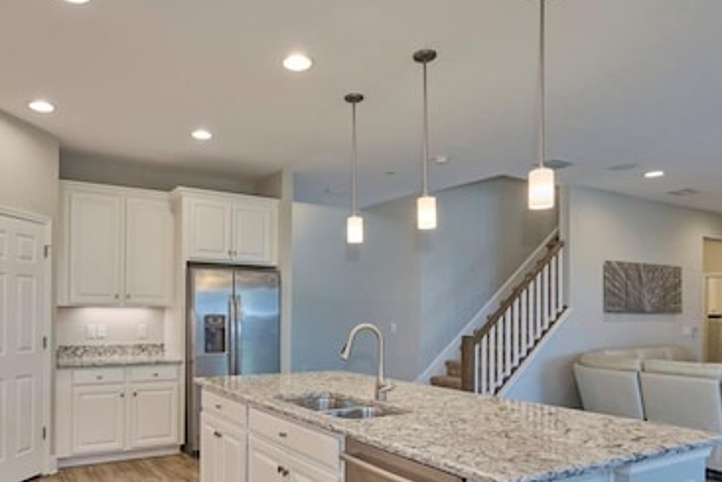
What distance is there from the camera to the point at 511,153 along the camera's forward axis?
207 inches

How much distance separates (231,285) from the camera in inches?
202

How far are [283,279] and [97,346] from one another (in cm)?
194

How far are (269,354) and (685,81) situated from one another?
12.7 ft

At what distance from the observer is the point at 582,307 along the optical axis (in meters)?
6.70

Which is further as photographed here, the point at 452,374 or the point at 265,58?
the point at 452,374

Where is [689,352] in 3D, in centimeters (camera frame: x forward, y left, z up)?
(767, -421, -151)

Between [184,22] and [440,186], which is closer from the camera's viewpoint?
[184,22]

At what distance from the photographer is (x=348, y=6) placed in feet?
9.06

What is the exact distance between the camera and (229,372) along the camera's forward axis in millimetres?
4991

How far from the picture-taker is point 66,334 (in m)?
4.68

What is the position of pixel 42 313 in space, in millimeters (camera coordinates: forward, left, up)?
(4057, 2592, -579)

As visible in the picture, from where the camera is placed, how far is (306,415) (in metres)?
2.36

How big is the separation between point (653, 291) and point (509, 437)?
6305 mm

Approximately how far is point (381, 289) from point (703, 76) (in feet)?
15.2

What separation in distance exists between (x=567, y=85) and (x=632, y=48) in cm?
51

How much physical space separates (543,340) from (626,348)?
4.64ft

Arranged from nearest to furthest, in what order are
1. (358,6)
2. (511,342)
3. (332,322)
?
(358,6)
(511,342)
(332,322)

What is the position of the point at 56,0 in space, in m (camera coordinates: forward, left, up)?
(2.52, 1.45, 1.12)

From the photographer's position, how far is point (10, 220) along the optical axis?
380 centimetres

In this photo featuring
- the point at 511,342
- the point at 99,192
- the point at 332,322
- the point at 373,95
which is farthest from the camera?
the point at 332,322

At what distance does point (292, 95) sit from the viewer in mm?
3793

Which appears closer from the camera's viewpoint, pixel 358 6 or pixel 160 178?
pixel 358 6
